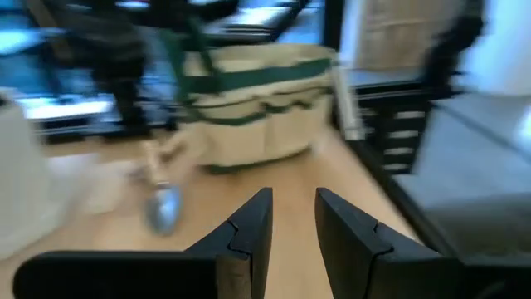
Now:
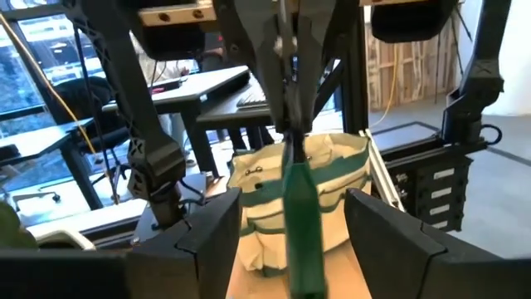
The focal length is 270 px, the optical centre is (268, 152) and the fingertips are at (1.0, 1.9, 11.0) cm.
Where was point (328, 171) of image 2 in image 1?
[283, 72]
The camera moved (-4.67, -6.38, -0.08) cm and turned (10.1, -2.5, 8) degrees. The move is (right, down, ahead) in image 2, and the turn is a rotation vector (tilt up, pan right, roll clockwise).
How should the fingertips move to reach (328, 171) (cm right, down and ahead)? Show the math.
In image 1: (283, 72)
Lens distortion: small
Without the rotation = (283, 72) rotated by (-10.1, 2.5, -8) degrees = (286, 119)
Shift in y = 119 - 171 = -52 px
Pixels from centre = 119 - 152 = -33 px
Depth = (focal length × move down - pixels from centre × move ahead) / shift = (270 × (-6.38) - (-33) × (-0.08)) / (-52) = (-1722.6 - 2.64) / (-52) = -1725.24 / (-52) = 33.2 cm
Right of the camera = (x - centre x) × depth / focal length = (328 - 268) × 33.2 / 270 = 7.4 cm
Down from the camera = (y - centre y) × depth / focal length = (171 - 152) × 33.2 / 270 = 2.3 cm
Offset = (right, down, depth) - fingertips = (7.4, 2.3, 33.2) - (1.0, 1.9, 11.0) = (6.4, 0.4, 22.2) cm
Would the fingertips close on that exact spot? no
